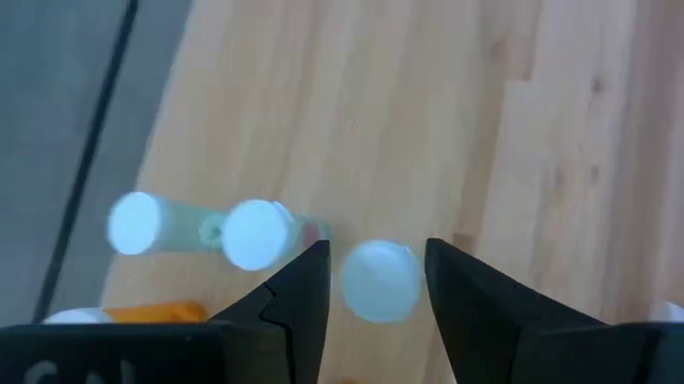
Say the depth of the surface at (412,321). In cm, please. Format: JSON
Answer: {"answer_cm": 16.3}
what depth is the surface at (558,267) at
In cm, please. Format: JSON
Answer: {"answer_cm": 28.0}
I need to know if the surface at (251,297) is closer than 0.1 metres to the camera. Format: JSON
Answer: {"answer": true}
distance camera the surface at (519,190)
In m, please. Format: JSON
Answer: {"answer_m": 0.298}
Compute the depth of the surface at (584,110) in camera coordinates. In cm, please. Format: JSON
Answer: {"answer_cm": 29.6}
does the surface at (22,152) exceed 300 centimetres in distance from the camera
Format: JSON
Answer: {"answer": false}
